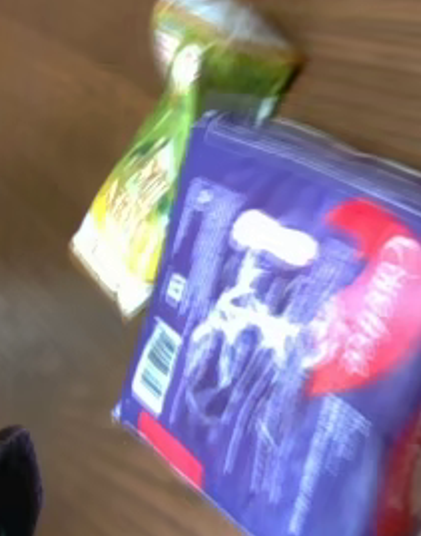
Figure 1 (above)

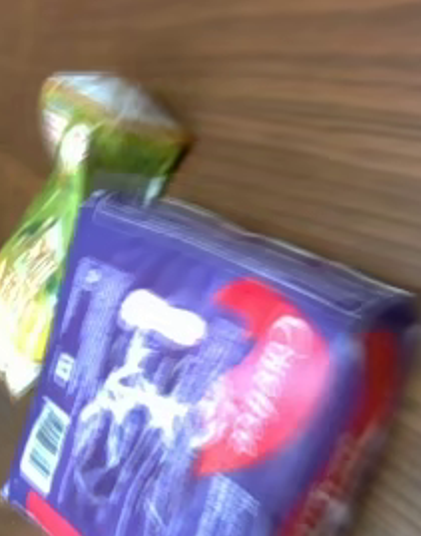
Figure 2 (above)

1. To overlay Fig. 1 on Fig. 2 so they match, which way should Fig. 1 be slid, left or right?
Left
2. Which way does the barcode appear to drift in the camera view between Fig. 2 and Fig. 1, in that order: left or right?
Right
